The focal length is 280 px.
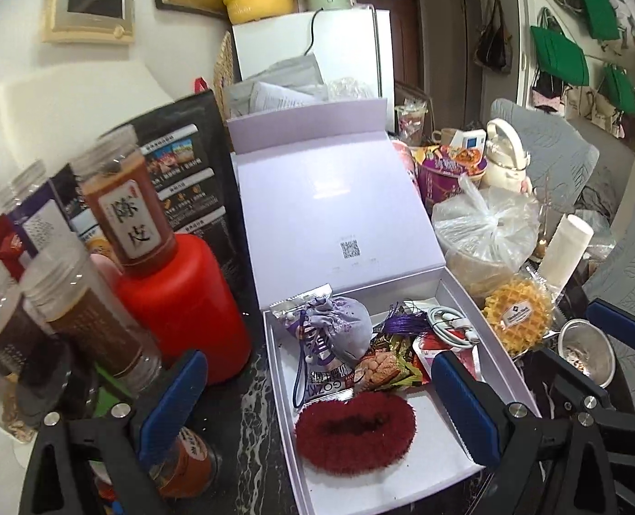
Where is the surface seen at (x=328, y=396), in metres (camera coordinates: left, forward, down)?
(-0.011, 0.250, 0.136)

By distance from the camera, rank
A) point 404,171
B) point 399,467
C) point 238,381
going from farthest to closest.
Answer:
point 404,171
point 238,381
point 399,467

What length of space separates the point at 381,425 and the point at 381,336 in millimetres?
89

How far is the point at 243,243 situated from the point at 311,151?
0.505 ft

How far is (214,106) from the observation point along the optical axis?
25.9cm

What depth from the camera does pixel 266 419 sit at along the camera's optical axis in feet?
0.822

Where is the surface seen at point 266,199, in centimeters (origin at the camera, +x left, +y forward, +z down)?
(6.2, 33.4, -7.1)

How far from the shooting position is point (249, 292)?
38.0cm

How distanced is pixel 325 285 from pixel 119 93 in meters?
0.466

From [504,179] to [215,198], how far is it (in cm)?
45.0

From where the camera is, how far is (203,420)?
0.250m

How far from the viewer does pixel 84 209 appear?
218 mm

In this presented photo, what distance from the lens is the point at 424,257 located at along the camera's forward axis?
1.021ft

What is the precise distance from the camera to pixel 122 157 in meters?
0.155

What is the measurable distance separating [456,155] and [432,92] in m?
3.316

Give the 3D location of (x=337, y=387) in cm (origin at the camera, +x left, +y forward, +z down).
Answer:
(-2.0, 25.3, 12.8)

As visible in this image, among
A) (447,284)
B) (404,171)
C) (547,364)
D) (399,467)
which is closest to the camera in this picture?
(547,364)

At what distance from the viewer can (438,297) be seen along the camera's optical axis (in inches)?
13.16

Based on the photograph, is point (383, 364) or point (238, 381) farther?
point (238, 381)

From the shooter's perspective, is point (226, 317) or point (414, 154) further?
point (414, 154)

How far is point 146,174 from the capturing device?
0.591ft

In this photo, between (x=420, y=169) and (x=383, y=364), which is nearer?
(x=383, y=364)

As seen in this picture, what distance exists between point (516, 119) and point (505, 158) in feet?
1.376
